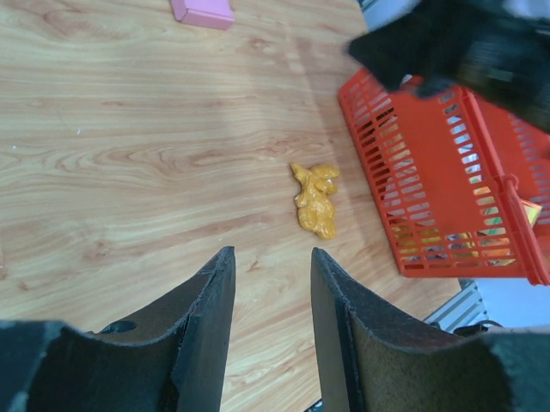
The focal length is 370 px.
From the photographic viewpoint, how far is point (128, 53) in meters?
0.473

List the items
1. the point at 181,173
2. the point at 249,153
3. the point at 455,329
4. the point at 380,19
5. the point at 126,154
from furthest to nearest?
the point at 380,19 → the point at 455,329 → the point at 249,153 → the point at 181,173 → the point at 126,154

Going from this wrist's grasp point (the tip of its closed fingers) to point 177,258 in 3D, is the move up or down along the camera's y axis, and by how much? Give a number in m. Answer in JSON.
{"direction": "down", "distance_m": 0.044}

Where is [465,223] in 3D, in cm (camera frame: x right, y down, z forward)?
(28.9, 2.7, 56.2)

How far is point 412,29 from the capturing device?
0.295 metres

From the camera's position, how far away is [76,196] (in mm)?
391

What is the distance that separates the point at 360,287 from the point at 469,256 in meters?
0.560

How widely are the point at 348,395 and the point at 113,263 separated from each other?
14.76 inches

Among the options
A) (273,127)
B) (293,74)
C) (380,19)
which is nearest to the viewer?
(273,127)

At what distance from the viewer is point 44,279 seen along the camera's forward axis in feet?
1.157

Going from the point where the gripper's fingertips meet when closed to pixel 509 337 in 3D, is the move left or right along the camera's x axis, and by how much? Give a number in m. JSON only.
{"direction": "right", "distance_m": 0.022}

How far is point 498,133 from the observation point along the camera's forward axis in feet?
2.473

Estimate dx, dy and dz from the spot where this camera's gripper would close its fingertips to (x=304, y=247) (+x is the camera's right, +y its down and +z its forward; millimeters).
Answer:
(46, 45, 416)

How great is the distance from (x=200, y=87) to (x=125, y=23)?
4.78 inches

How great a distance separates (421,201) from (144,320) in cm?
60.2

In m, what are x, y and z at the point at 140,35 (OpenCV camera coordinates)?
(-0.178, -0.226, 0.490)

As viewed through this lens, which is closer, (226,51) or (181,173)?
(181,173)

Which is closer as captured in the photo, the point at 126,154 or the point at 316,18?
the point at 126,154

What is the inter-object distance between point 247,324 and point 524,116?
36.8 centimetres

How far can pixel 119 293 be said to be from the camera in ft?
1.280

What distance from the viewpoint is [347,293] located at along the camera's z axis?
9.5 centimetres

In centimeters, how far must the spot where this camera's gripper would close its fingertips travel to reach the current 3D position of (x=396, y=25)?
25.3

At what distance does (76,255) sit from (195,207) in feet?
0.488

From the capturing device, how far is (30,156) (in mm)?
374

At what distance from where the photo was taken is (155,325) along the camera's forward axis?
7.1 centimetres

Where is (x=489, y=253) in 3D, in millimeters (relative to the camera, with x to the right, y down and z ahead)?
(323, 72, 555)
